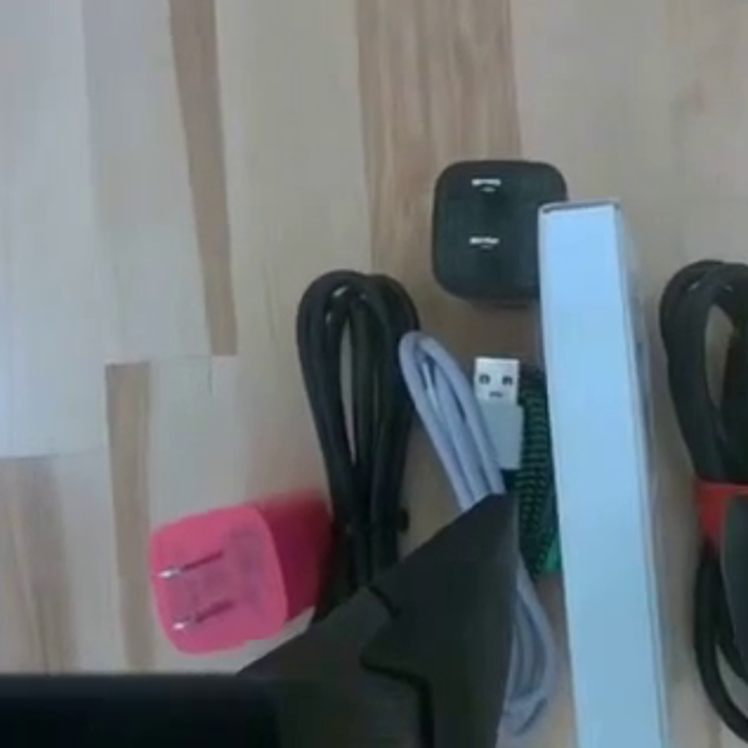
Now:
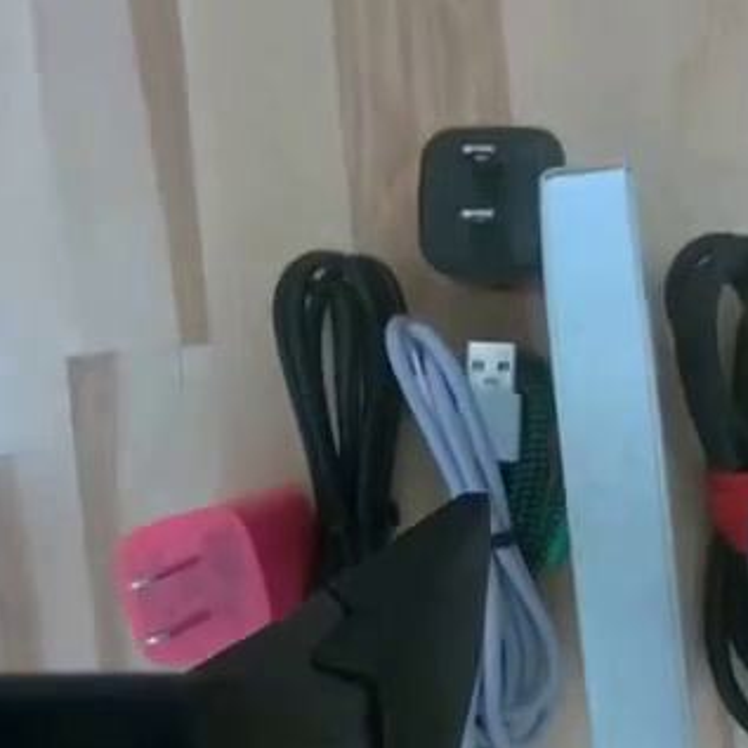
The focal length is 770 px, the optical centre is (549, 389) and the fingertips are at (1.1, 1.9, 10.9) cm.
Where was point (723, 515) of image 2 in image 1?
[708, 522]
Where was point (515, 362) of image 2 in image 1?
[518, 376]
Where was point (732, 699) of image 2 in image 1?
[717, 697]
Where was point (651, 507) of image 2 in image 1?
[633, 514]
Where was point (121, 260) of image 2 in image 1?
[157, 276]
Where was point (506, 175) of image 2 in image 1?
[511, 206]
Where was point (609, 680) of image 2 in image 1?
[595, 675]
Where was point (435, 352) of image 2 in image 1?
[445, 367]
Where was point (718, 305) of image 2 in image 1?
[707, 327]
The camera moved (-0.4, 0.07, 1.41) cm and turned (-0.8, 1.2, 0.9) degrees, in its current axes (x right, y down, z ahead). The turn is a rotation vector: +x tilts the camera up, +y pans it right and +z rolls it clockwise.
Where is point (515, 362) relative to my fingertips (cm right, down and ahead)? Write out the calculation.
In image 1: (518, 376)
Lens distortion: small
Corrected for the turn = (518, 376) rotated by (0.8, -1.2, -0.9) degrees = (502, 366)
Shift in x = 502 - 515 = -13 px
Pixels from centre = 502 - 549 = -47 px
Depth = (focal length · move right - pixels from centre · move ahead) / shift = (770 · (-0.4) - (-47) · 1.41) / (-13) = (-308 - (-66.27)) / (-13) = -241.73 / (-13) = 18.6 cm
Right of the camera = (x - centre x) · depth / focal length = (515 - 549) · 18.6 / 770 = -0.8 cm
Down from the camera = (y - centre y) · depth / focal length = (362 - 389) · 18.6 / 770 = -0.7 cm
Offset = (right, down, depth) - fingertips = (-0.8, -0.7, 18.6) - (1.1, 1.9, 10.9) = (-1.9, -2.6, 7.7) cm
If I closed now, would that point be between the fingertips? no
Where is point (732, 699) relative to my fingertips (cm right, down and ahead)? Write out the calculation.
In image 1: (717, 697)
Lens distortion: small
Corrected for the turn = (717, 697) rotated by (0.8, -1.2, -0.9) degrees = (704, 681)
Shift in x = 704 - 732 = -28 px
Pixels from centre = 704 - 549 = 155 px
Depth = (focal length · move right - pixels from centre · move ahead) / shift = (770 · (-0.4) - 155 · 1.41) / (-28) = (-308 - 218.55) / (-28) = -526.55 / (-28) = 18.8 cm
Right of the camera = (x - centre x) · depth / focal length = (732 - 549) · 18.8 / 770 = 4.5 cm
Down from the camera = (y - centre y) · depth / focal length = (699 - 389) · 18.8 / 770 = 7.6 cm
Offset = (right, down, depth) - fingertips = (4.5, 7.6, 18.8) - (1.1, 1.9, 10.9) = (3.4, 5.7, 7.9) cm
If I closed now, would that point be between the fingertips? no
